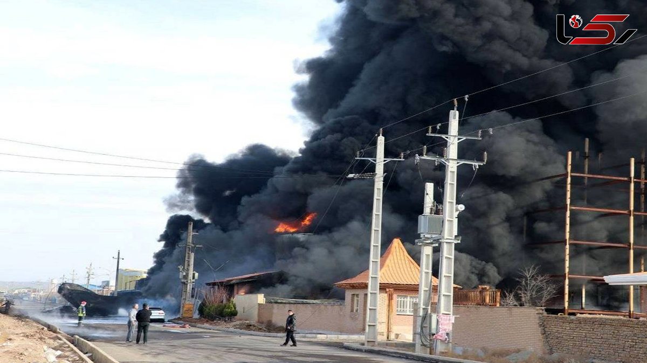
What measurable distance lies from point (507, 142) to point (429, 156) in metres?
34.8

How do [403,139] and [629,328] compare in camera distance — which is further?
[403,139]

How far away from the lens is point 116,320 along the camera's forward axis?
65.4 m

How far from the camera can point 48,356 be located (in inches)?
927

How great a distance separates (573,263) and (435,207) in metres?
30.7

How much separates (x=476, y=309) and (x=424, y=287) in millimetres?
2526

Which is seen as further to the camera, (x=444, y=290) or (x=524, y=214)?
(x=524, y=214)

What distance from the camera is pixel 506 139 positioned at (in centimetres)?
6519

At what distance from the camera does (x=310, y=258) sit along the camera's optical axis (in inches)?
2564

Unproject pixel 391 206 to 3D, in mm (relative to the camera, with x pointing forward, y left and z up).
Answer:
(74062, -6572, -2435)

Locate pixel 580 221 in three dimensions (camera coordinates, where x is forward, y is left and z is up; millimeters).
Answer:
(60406, -20393, -3182)

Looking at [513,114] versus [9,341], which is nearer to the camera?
[9,341]

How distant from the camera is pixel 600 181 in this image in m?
62.2

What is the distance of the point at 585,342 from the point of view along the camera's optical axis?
83.0 feet

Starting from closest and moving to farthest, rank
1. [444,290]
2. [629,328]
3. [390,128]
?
[629,328] < [444,290] < [390,128]

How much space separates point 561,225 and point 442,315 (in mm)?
35966

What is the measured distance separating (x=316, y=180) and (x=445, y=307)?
5069 centimetres

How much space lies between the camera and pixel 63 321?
2175 inches

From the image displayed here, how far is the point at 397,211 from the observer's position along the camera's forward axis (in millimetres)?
74188

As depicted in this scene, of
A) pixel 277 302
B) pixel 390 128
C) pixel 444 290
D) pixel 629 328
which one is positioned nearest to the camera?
pixel 629 328

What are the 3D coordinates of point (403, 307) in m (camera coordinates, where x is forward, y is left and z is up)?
(43.75, -4.59, -7.25)

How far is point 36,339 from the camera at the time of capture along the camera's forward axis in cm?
3091

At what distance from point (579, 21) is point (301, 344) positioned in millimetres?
47231
